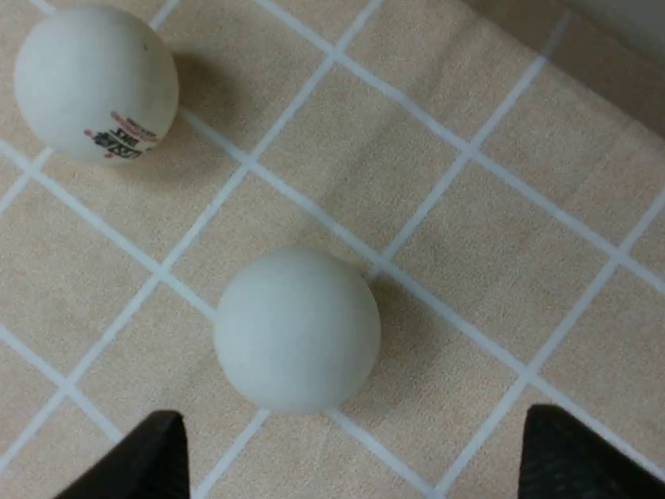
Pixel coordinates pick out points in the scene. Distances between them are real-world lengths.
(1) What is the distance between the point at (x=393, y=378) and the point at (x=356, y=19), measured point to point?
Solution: 0.102 m
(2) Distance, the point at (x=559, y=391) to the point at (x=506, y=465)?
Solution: 0.024 m
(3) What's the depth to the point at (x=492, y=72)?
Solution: 0.204 m
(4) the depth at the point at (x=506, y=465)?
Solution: 0.185 m
